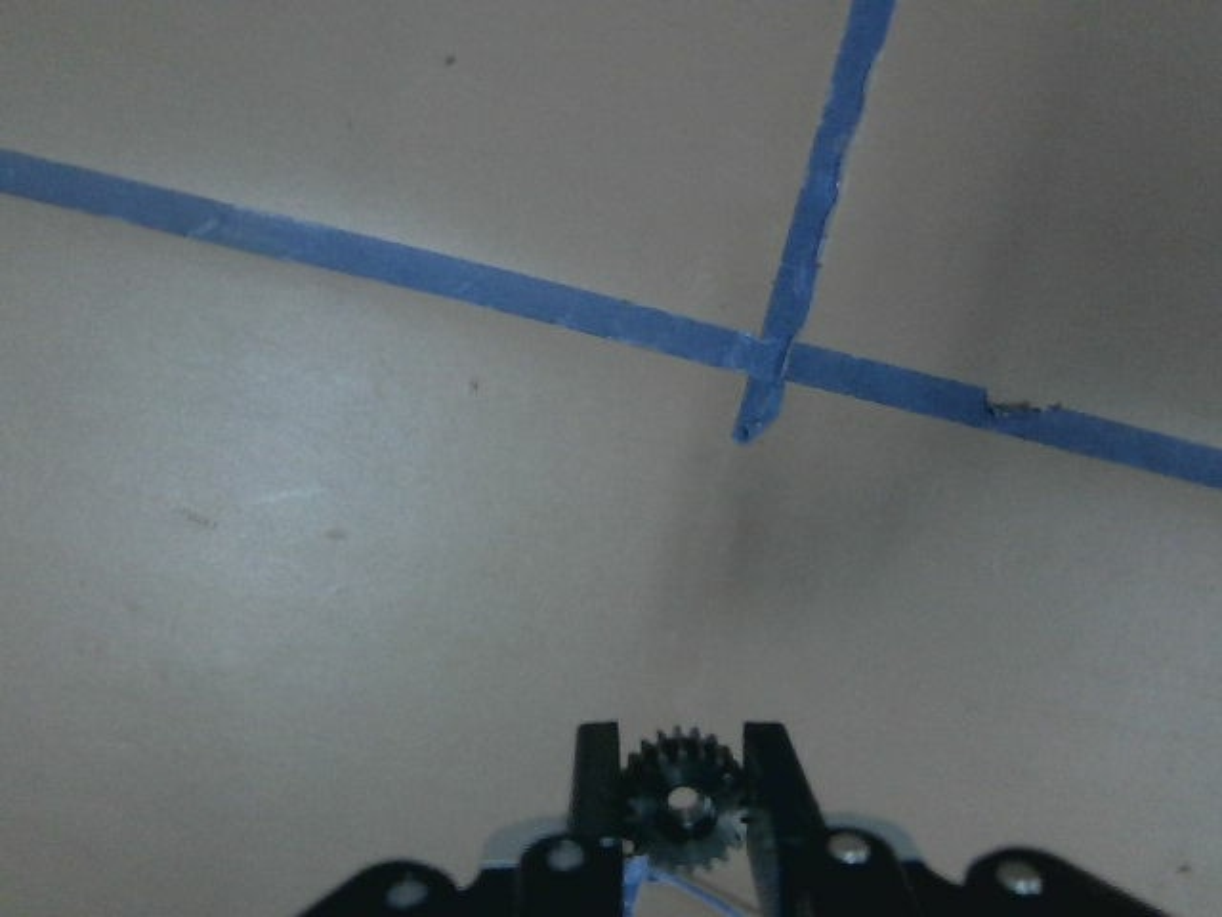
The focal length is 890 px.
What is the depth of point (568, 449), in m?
0.224
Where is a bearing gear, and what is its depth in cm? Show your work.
Location: (684, 778)
Edge pixels: (678, 728), (689, 869)
Size in pixels = √((689 - 678)² + (869 - 728)²) = 141 px
True size ≈ 2.1 cm
Depth = focal length · true size / size in pixels = 890 · 2.1 / 141 = 13.3 cm
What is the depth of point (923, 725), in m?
0.239
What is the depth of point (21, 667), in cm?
23.0
